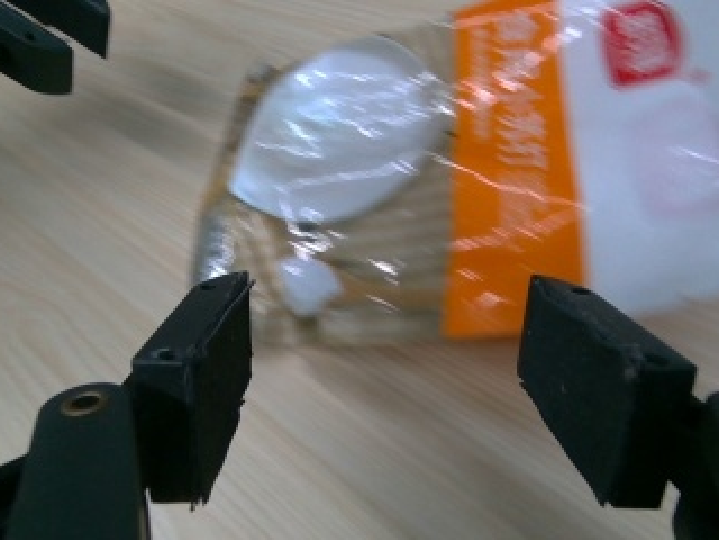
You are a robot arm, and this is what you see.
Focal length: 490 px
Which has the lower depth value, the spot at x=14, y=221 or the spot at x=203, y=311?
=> The spot at x=203, y=311
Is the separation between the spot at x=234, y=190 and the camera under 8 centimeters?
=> No
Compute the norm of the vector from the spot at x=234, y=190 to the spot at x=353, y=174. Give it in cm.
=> 4.7 centimeters
